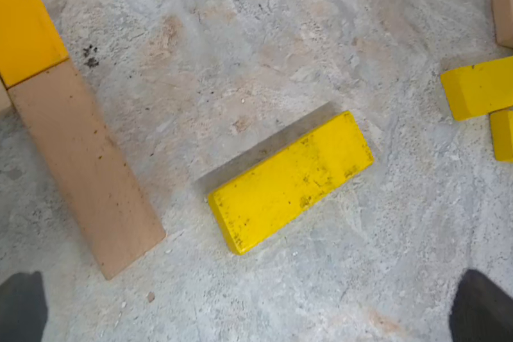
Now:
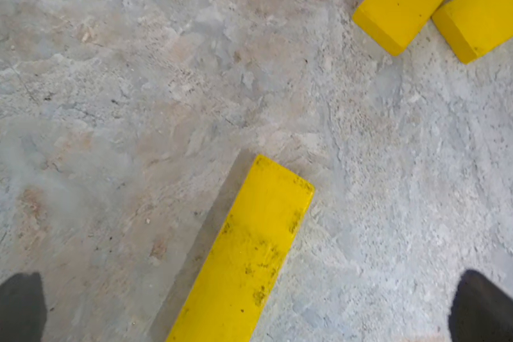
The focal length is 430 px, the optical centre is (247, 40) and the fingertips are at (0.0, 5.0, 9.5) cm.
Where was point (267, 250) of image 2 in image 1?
[324, 176]
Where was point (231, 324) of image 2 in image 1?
[277, 205]
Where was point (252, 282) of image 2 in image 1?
[305, 189]
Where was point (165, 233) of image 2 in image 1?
[250, 118]
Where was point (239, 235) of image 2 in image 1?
[311, 152]
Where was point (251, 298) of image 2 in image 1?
[299, 198]
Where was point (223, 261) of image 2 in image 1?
[293, 160]
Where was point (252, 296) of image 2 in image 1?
[300, 198]
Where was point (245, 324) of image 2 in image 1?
[286, 213]
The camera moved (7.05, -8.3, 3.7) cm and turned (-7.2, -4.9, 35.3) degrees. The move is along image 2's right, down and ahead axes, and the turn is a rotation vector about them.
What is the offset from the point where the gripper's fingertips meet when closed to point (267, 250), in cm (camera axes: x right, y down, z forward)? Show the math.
Match in image 1: (324, 176)
Lens distortion: small
Without the rotation = (324, 176) rotated by (7.2, 4.9, -35.3) degrees = (407, 45)
Shift in y = 45 - 250 = -205 px
Pixels from centre = 45 - 40 = 5 px
Depth = (focal length · move down - pixels from centre · move ahead) / shift = (430 · (-8.3) - 5 · 3.7) / (-205) = (-3569 - 18.5) / (-205) = -3587.5 / (-205) = 17.5 cm
Right of the camera ≈ 0.8 cm
Down from the camera ≈ 8.0 cm
Offset = (right, down, depth) - fingertips = (0.8, 8.0, 17.5) - (0.0, 5.0, 9.5) = (0.8, 3.0, 8.0) cm
If I closed now, would that point be between the fingertips? no
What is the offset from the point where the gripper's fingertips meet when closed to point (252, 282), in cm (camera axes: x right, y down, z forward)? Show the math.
Match in image 1: (305, 189)
Lens distortion: small
Without the rotation = (305, 189) rotated by (7.2, 4.9, -35.3) degrees = (398, 66)
Shift in y = 66 - 282 = -216 px
Pixels from centre = 66 - 40 = 26 px
Depth = (focal length · move down - pixels from centre · move ahead) / shift = (430 · (-8.3) - 26 · 3.7) / (-216) = (-3569 - 96.2) / (-216) = -3665.2 / (-216) = 17.0 cm
Right of the camera ≈ 0.2 cm
Down from the camera ≈ 8.9 cm
Offset = (right, down, depth) - fingertips = (0.2, 8.9, 17.0) - (0.0, 5.0, 9.5) = (0.2, 3.9, 7.5) cm
If I closed now, would that point be between the fingertips? no
